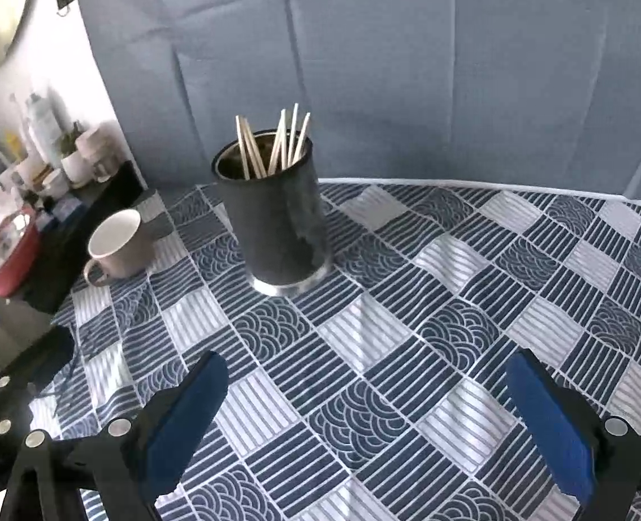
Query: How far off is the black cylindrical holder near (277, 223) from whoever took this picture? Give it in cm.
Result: 35.0 centimeters.
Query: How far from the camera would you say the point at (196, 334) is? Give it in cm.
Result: 40.2 centimeters.
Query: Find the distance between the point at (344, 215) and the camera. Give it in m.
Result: 0.505 meters.
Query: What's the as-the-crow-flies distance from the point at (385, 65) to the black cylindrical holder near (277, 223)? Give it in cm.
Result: 25.4 centimeters.
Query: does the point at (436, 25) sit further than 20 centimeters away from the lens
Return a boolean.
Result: True
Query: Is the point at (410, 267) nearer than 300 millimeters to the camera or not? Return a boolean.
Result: False
